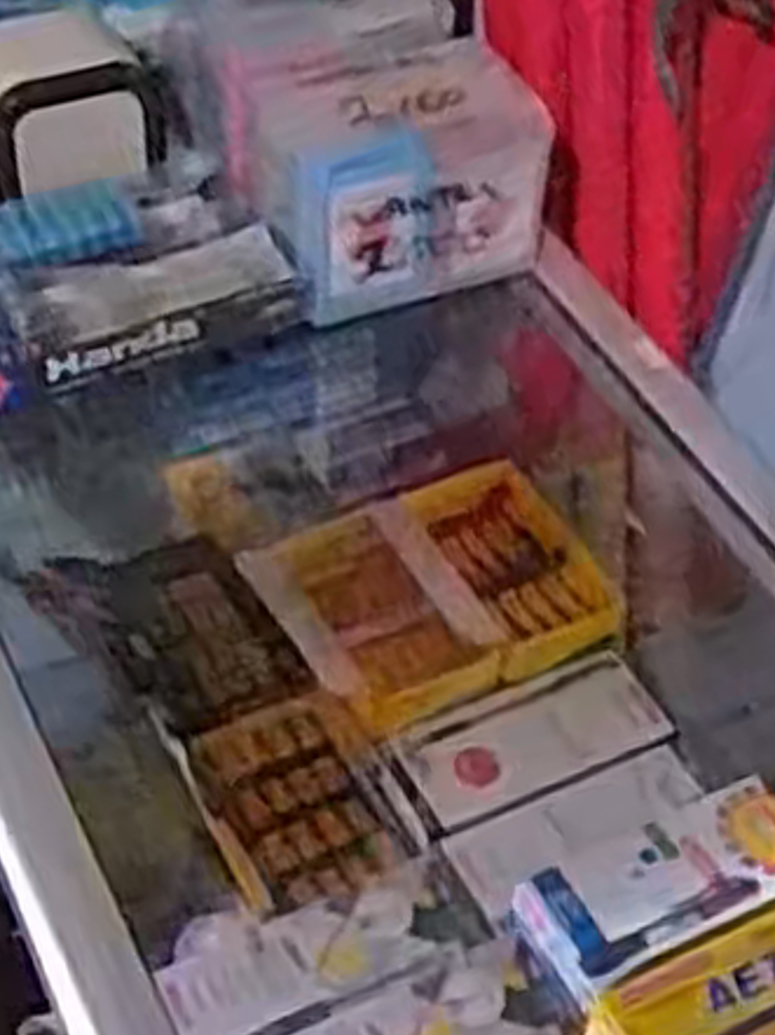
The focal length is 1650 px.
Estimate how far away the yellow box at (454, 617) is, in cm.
91.2
